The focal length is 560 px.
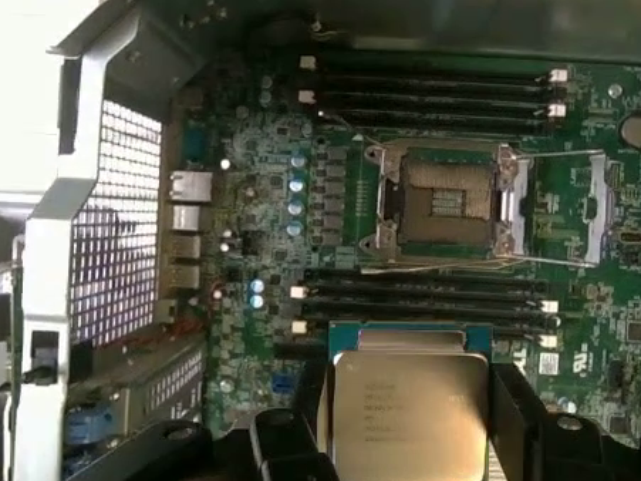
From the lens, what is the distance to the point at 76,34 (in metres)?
0.210

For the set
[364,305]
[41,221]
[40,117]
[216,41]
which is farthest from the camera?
[40,117]

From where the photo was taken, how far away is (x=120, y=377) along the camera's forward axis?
10.16 inches

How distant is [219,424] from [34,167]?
211mm

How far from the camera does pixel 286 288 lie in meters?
0.353

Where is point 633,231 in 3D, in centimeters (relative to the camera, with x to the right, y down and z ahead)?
(19.3, -0.6, 33.1)

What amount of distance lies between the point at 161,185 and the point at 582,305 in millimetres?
263

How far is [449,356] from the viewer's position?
0.454 feet

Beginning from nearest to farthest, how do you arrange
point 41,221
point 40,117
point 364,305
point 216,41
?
point 41,221 < point 216,41 < point 364,305 < point 40,117

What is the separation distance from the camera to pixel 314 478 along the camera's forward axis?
87 mm

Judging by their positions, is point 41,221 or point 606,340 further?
point 606,340

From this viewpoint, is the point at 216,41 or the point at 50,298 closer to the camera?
the point at 50,298

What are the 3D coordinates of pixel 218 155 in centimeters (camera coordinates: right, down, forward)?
(-6.4, -5.3, 35.5)

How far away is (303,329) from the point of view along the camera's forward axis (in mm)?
335

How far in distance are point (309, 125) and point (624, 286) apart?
21.9 cm

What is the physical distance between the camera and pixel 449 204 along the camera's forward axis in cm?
34.1

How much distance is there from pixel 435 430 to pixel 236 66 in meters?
0.277

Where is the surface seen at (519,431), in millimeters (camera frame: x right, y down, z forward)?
(41, 40, 114)

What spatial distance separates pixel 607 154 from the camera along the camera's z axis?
332 mm

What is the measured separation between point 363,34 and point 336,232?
0.119m

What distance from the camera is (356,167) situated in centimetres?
34.6

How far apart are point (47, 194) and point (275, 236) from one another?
158mm

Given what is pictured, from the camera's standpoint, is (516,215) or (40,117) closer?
(516,215)
